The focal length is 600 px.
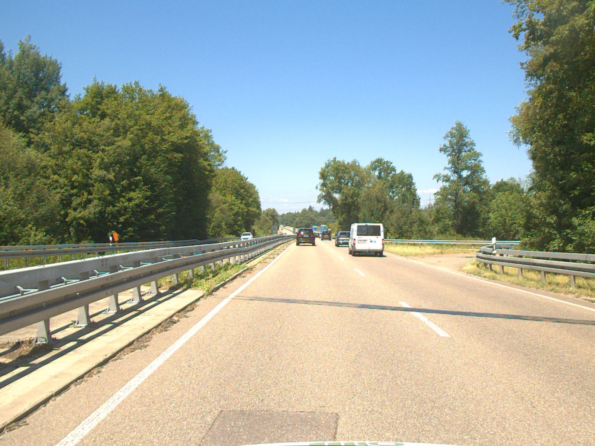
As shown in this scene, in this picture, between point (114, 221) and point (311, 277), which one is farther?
point (114, 221)

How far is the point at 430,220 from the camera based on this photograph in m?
74.5

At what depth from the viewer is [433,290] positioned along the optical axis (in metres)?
15.4

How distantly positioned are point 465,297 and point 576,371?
23.6 feet

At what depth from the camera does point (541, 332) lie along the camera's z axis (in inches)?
349

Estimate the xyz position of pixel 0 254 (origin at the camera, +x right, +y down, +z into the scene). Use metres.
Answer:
(-14.40, 1.44, 29.89)

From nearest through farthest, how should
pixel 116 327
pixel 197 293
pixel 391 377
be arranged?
1. pixel 391 377
2. pixel 116 327
3. pixel 197 293

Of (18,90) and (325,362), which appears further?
(18,90)

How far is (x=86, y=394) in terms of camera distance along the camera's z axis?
559 cm

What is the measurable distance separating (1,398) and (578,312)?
31.6ft

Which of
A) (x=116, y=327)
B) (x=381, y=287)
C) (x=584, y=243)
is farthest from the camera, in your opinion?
(x=584, y=243)

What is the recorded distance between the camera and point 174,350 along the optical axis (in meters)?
7.56

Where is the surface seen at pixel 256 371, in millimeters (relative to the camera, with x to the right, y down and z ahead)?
(-437, 1514, 6436)

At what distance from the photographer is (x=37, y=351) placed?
7.08 m

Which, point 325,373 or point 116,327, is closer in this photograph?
point 325,373

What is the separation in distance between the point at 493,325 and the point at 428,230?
65.0m

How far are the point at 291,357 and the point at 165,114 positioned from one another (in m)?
61.2

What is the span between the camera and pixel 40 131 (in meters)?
61.3

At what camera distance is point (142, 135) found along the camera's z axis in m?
60.6

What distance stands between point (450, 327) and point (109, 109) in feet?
184

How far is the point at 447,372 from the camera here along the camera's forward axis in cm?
644

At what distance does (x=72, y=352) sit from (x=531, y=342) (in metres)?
5.91

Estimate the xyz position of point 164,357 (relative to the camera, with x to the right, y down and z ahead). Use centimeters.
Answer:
(-157, 151, 717)
